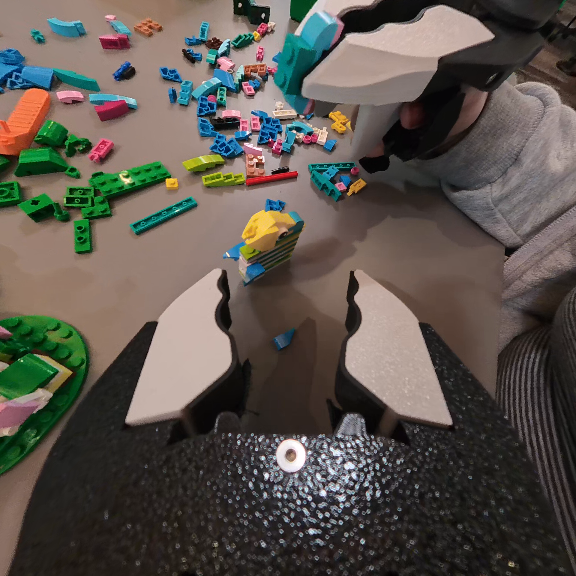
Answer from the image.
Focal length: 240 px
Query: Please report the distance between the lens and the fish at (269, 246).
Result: About 133mm.
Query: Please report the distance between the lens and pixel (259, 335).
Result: About 155mm.
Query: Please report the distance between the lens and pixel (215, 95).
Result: About 237mm.
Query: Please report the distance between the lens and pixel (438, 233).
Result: About 223mm.
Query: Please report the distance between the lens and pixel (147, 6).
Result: About 273mm.
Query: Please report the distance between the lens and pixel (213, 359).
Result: About 75mm.
